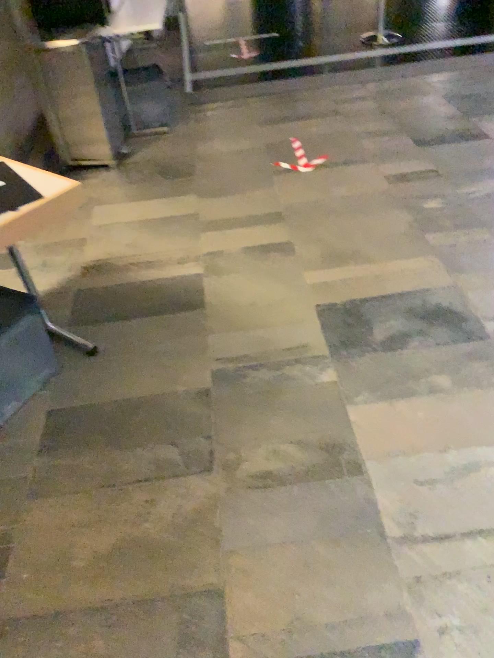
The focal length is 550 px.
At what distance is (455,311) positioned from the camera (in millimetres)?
2203

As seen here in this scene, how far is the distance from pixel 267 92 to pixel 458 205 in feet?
8.42

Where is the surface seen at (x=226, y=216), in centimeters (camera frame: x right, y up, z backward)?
(-10, 57, -295)

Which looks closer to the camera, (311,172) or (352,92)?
(311,172)

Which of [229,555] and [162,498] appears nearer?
[229,555]

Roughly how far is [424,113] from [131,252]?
2.45 m

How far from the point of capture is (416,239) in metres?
2.62

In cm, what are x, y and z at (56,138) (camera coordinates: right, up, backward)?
(-123, 120, -357)

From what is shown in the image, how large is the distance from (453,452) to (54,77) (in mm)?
3022

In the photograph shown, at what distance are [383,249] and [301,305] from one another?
56 cm

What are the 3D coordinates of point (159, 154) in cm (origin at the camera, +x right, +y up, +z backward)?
(-59, 114, -372)

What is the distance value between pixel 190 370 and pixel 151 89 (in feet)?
9.05

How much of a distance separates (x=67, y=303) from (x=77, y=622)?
4.79 ft

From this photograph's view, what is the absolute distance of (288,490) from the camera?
5.37 ft

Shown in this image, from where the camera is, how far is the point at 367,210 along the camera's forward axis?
287cm

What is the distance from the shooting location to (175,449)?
1798 millimetres

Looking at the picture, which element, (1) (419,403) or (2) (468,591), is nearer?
(2) (468,591)

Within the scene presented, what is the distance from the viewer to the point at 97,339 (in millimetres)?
2279

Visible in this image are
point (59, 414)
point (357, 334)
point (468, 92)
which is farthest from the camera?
point (468, 92)

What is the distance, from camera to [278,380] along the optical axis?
1991mm

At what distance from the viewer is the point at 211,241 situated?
2.77 m

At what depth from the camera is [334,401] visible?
6.20 ft

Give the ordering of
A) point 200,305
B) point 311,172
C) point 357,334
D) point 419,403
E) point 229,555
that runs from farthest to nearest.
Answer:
1. point 311,172
2. point 200,305
3. point 357,334
4. point 419,403
5. point 229,555
